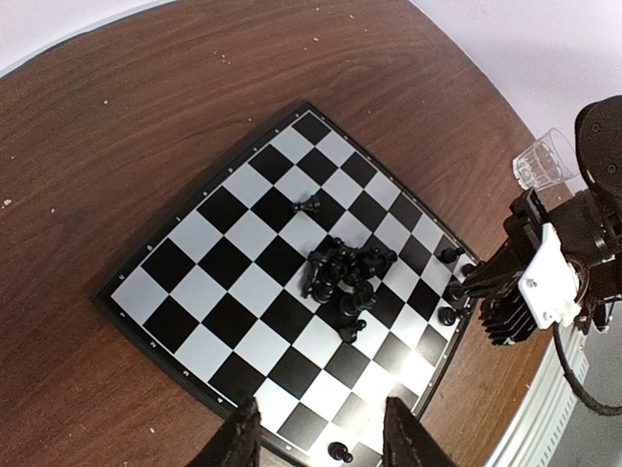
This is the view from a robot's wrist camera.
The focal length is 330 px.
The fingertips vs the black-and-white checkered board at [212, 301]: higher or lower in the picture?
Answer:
The fingertips are lower in the picture.
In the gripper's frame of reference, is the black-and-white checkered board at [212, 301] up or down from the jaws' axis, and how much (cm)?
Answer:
Shift 5 cm down.
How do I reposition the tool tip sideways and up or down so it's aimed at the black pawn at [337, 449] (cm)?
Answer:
Correction is 1 cm right and 16 cm down.
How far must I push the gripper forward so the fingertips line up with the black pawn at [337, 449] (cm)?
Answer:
8 cm or so.
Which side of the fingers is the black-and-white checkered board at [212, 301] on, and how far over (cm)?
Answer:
Maybe 8 cm left.
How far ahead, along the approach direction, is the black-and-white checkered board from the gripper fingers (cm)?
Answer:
I'd say 13 cm.
